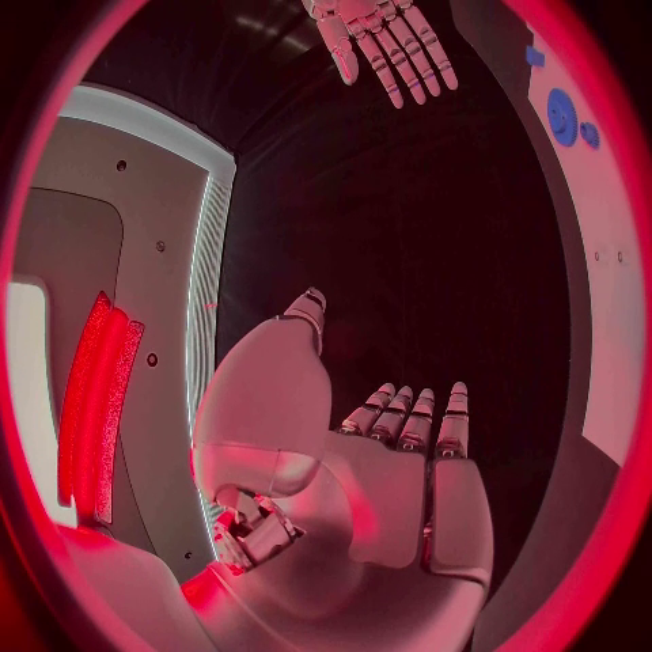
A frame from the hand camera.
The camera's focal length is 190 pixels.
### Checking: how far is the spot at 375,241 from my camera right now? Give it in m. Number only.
0.605

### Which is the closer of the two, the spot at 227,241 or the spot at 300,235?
spot at 300,235

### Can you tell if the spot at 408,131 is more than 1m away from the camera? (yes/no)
no

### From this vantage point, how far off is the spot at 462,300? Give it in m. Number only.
0.443

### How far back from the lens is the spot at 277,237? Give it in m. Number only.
0.903

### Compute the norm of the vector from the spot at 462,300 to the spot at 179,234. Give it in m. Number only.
1.715

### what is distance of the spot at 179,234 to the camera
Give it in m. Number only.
1.074

